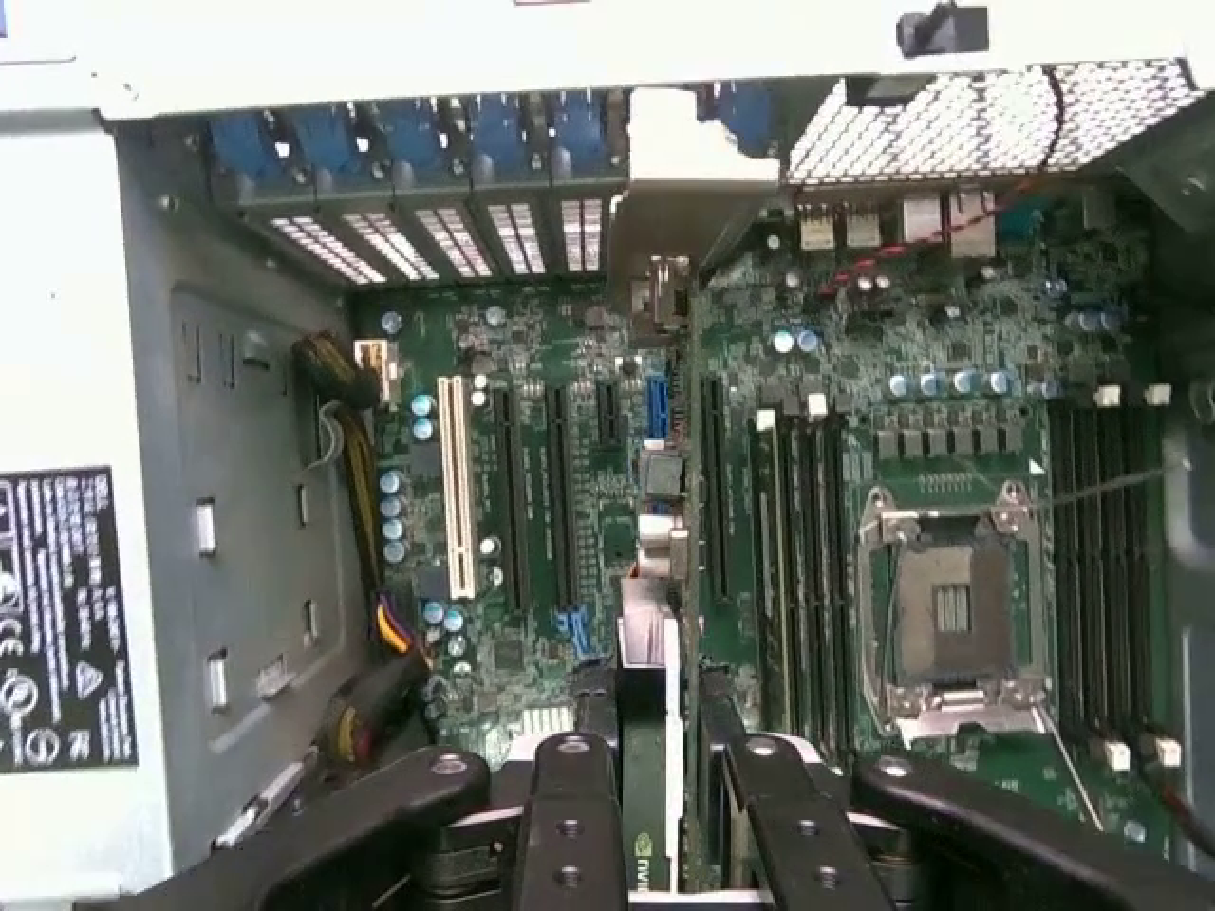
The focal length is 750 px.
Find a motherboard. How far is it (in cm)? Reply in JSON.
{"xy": [925, 422], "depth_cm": 30.5}
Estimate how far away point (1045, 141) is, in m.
0.236
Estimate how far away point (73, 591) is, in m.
0.157
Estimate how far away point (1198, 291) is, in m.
0.284
